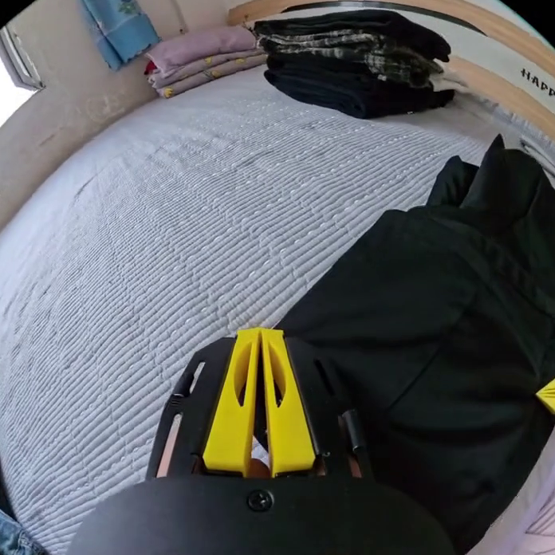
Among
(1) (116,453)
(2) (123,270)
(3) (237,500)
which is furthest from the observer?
(2) (123,270)

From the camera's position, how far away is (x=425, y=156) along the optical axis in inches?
12.94

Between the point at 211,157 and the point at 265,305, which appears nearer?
the point at 265,305

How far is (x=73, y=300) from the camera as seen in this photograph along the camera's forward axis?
267 millimetres

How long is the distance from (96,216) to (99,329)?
318mm

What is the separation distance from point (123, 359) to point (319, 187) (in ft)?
1.04

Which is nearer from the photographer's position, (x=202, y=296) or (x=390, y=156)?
(x=202, y=296)

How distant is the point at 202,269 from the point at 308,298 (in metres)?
0.12

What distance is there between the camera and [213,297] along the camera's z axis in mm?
220

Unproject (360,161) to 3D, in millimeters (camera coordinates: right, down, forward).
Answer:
(131, -189, 328)

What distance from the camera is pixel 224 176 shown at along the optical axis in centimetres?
35.5

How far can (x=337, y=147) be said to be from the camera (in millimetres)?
362

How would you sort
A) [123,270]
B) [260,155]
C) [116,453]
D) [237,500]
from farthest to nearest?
[260,155] > [123,270] > [116,453] > [237,500]

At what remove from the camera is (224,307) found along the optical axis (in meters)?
0.21

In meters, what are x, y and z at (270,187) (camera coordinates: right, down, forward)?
(-0.009, -0.129, 0.314)

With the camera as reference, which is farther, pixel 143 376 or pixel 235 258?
pixel 235 258

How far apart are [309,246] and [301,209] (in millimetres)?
64

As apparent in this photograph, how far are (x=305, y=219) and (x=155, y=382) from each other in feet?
0.78

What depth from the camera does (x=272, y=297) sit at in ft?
0.69

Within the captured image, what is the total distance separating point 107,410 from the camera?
0.16 metres

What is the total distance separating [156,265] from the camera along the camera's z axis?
0.26m

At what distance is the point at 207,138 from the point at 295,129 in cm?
20.6

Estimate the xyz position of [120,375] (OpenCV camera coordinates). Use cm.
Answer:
(-16.6, 9.5, 18.4)
